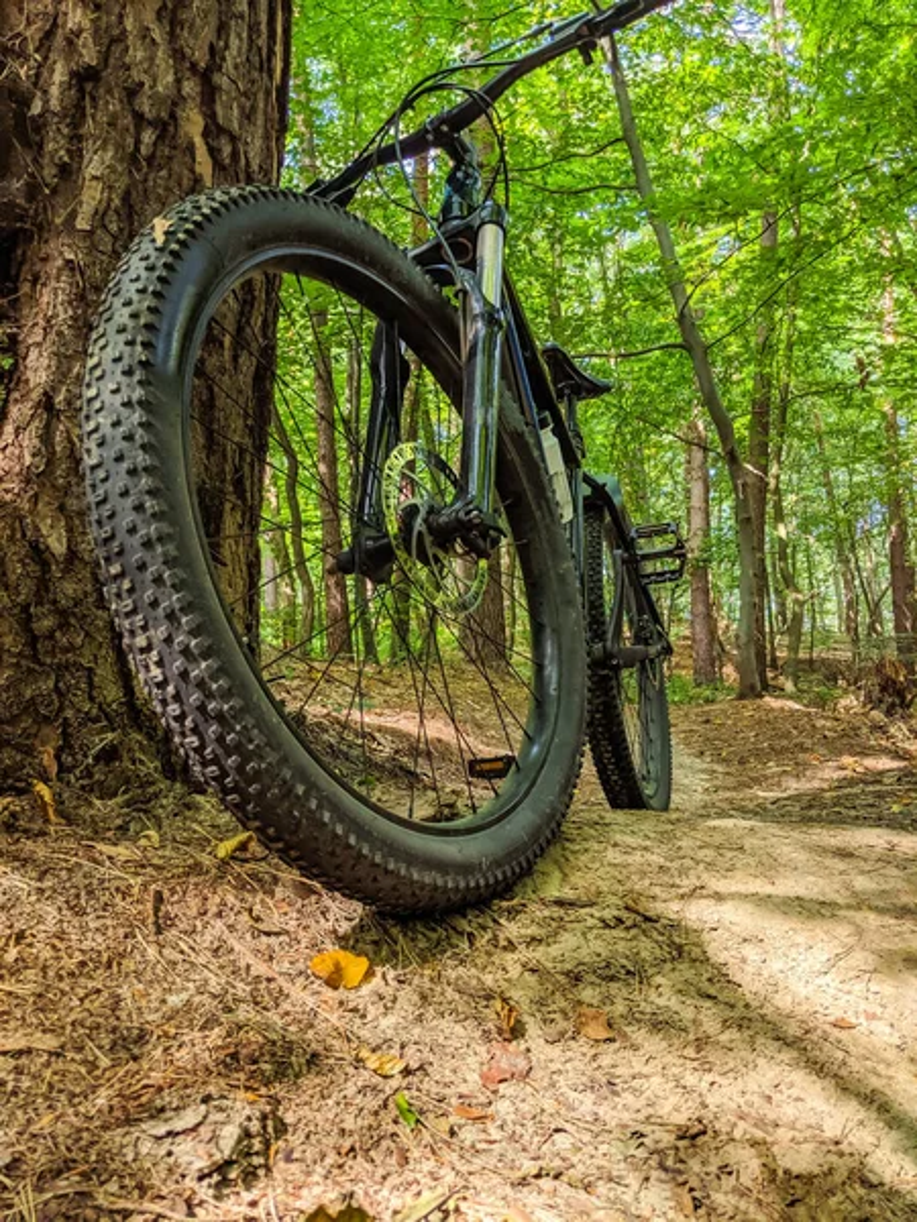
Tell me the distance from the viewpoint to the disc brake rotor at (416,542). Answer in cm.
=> 101.0cm.
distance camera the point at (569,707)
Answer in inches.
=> 44.8in.
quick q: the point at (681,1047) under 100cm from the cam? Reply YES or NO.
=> YES.
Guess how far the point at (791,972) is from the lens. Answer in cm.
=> 84.0cm.
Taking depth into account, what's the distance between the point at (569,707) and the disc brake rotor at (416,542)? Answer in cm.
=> 27.0cm.
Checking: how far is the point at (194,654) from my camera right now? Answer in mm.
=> 707mm.
